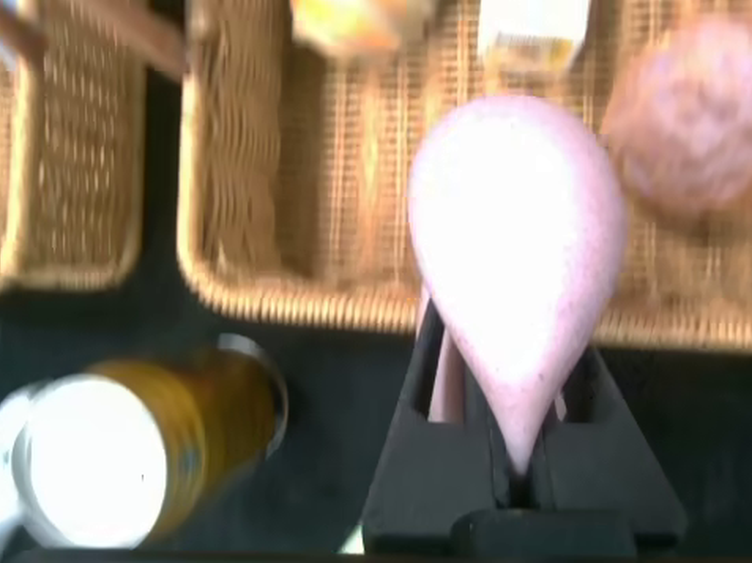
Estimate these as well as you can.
Query: Can you estimate how wide the can actually is (cm)? Round it.
Result: Roughly 6 centimetres.
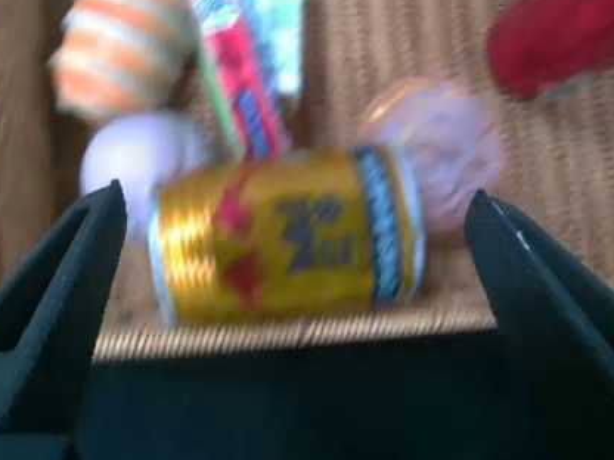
Query: Can you estimate how wide the gold can actually is (cm)? Round it.
Result: Roughly 6 centimetres.
